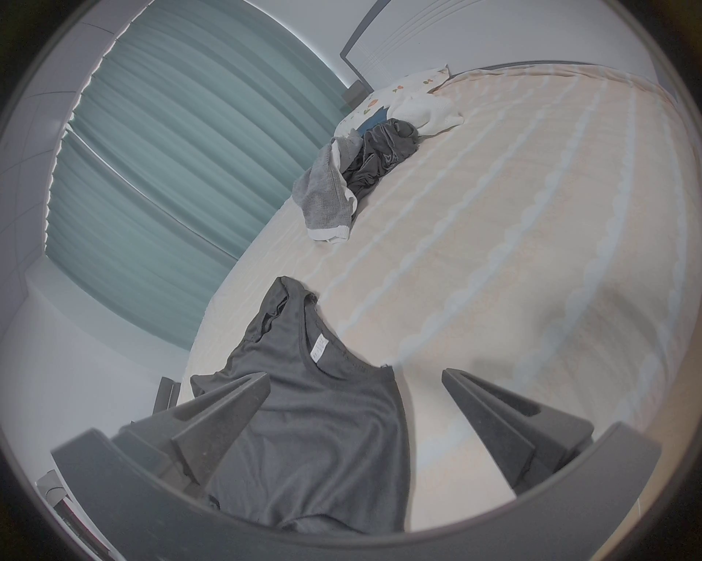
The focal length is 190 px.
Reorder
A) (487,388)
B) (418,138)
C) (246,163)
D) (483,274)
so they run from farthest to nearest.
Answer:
(246,163) → (418,138) → (483,274) → (487,388)

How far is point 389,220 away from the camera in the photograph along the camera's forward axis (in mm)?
275

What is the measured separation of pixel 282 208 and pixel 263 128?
740 millimetres

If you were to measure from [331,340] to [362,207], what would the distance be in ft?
0.860

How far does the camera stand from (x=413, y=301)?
0.589 feet

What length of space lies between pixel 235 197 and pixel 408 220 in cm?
158.6

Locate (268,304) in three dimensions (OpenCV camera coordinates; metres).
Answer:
(-0.167, 0.049, 0.371)

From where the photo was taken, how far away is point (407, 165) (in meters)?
0.333

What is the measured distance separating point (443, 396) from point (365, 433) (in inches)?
2.76

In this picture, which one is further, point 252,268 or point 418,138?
point 252,268

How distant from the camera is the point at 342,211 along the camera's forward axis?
0.335m

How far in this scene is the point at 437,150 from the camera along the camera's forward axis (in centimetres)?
29.0

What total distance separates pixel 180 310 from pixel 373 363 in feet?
8.090

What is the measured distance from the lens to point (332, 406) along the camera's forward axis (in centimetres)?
16.3

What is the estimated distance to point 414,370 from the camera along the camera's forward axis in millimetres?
143

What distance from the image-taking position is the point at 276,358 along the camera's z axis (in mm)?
276

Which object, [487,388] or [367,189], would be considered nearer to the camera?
[487,388]

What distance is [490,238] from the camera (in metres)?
0.153

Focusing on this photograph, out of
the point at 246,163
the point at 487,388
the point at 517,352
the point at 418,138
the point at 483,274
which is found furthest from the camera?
the point at 246,163

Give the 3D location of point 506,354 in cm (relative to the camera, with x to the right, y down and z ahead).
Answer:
(10.9, 5.1, 10.3)

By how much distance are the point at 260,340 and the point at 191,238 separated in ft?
5.471

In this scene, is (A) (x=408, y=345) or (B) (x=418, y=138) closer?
(A) (x=408, y=345)

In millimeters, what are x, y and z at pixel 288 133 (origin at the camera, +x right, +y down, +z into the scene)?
(-470, -1123, 1180)
